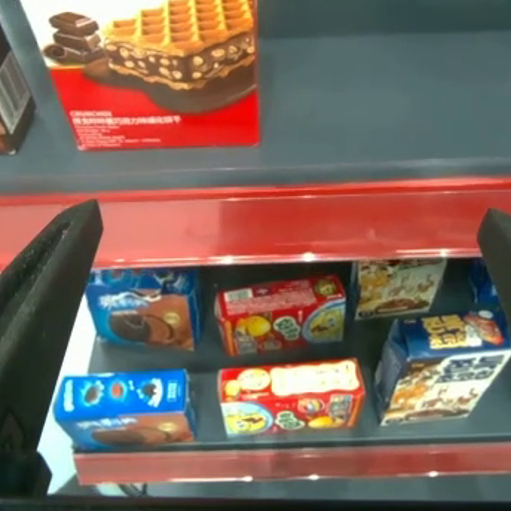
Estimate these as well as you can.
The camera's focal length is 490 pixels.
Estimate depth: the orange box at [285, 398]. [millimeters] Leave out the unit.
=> 489
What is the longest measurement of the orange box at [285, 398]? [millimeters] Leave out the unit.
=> 146
